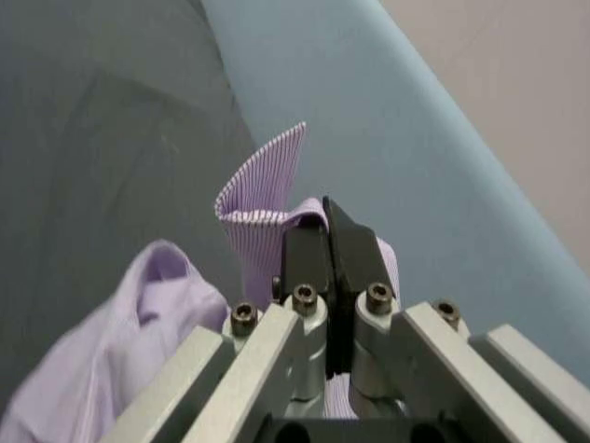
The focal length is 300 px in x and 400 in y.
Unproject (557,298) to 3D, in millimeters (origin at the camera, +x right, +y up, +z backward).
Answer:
(377, -83, -431)

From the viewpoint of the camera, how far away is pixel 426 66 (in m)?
0.603

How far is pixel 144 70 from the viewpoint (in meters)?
0.488

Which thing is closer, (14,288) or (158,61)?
(14,288)

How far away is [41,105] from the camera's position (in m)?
0.320

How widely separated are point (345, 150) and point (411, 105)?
0.451 ft

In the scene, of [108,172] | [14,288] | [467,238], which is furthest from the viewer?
[467,238]

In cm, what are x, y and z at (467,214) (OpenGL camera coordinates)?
(28.4, 0.9, -49.8)

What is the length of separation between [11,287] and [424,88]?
0.616 metres

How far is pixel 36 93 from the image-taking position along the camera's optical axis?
12.75 inches

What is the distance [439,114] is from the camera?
21.55 inches

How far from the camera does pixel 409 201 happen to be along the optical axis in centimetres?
54.3

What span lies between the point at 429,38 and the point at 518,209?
346 mm

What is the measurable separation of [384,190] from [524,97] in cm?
28.6

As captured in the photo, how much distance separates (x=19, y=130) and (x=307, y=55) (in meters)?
0.549

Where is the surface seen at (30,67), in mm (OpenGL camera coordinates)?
(-296, 129, -333)

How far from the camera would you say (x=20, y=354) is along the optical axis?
21.5 centimetres

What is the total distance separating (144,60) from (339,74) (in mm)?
380

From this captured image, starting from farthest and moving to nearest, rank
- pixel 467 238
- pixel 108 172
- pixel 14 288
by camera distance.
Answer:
pixel 467 238, pixel 108 172, pixel 14 288

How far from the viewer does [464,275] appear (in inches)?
19.12

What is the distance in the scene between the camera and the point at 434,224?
0.518 metres

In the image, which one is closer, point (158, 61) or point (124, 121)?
point (124, 121)

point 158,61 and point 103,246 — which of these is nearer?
point 103,246
